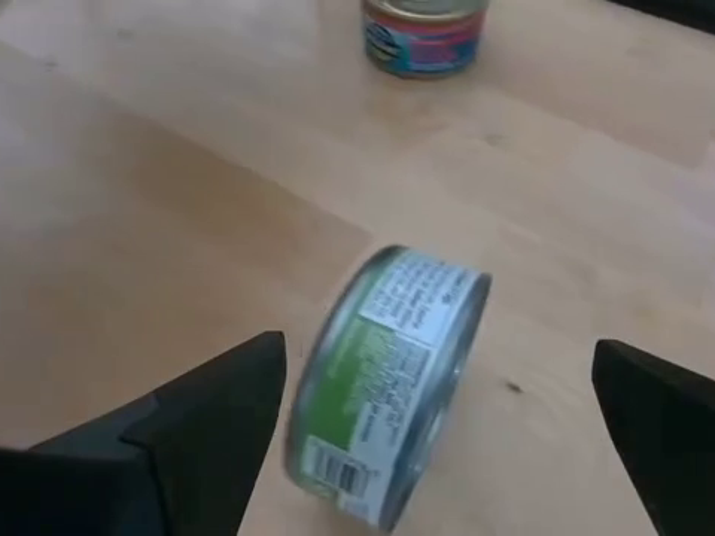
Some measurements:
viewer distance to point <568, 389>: 196mm
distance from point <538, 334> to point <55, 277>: 226mm
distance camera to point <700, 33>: 339mm
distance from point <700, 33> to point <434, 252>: 296mm
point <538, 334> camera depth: 211mm
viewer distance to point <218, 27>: 358mm
